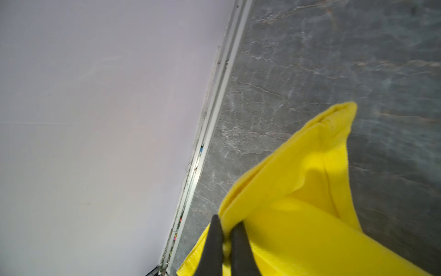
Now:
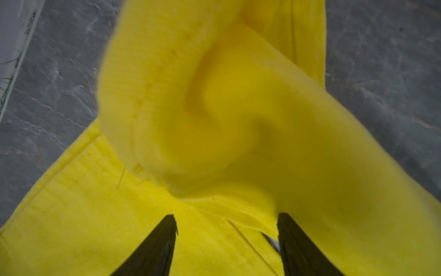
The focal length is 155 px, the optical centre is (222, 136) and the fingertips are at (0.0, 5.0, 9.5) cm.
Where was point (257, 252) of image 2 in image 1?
out of view
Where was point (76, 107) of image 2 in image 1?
[221, 190]
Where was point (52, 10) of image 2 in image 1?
[212, 150]
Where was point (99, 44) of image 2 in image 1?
[229, 162]
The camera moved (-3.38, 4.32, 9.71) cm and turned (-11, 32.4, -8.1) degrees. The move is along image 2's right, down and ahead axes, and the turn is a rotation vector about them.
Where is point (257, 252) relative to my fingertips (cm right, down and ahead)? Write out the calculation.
Same point in image 1: out of view, so can't triangulate
Depth by eye ≈ 11.7 cm
Right of the camera ≈ 2.6 cm
Down from the camera ≈ 8.2 cm
Offset = (right, down, depth) - fingertips = (2.6, 8.2, 11.7) - (0.0, 5.0, 9.5) = (2.6, 3.2, 2.2) cm
Between the fingers? no
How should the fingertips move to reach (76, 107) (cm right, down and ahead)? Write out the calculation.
Same point in image 1: (221, 190)
Lens distortion: small, but non-square pixels can throw off triangulation
Depth by eye ≈ 11.1 cm
Right of the camera ≈ -10.5 cm
Down from the camera ≈ -1.9 cm
Offset = (right, down, depth) - fingertips = (-10.5, -1.9, 11.1) - (0.0, 5.0, 9.5) = (-10.5, -6.9, 1.6) cm
Between the fingers? no
